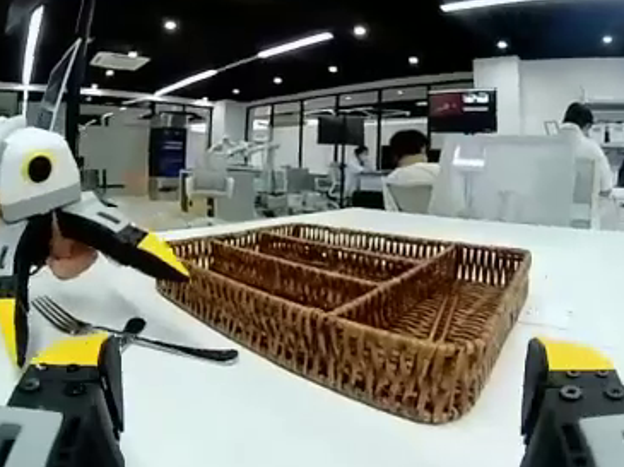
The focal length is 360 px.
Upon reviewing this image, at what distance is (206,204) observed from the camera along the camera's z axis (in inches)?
184.59

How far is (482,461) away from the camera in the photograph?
15.2cm

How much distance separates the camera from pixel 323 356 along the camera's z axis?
0.756 feet

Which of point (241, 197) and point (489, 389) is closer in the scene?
point (489, 389)

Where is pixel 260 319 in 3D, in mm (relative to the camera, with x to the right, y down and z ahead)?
(-39, 66, 270)

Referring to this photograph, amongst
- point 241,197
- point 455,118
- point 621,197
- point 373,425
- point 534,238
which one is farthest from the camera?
point 241,197

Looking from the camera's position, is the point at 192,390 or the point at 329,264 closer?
the point at 192,390

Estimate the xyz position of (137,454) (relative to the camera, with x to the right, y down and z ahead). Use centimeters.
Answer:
(-9.4, 12.5, 15.4)

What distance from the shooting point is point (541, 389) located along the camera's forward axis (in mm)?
77

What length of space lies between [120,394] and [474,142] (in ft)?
3.76

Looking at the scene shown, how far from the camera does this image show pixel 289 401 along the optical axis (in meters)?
0.22

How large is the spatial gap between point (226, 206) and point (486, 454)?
4748 mm

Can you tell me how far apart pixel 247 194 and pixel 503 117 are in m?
3.65

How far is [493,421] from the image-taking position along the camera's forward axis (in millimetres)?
184

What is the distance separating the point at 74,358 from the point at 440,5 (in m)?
4.23

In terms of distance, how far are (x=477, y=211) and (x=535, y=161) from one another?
9.15 inches

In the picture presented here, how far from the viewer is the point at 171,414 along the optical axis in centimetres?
19.6

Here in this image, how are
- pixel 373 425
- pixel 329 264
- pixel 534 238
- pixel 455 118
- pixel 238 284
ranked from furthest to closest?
pixel 455 118 > pixel 534 238 > pixel 329 264 > pixel 238 284 > pixel 373 425

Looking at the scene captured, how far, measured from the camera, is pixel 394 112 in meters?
5.14

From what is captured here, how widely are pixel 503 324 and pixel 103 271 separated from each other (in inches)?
19.27

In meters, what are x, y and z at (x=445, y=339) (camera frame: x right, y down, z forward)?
(0.109, 0.091, 0.277)

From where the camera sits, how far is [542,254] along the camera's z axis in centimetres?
57.6
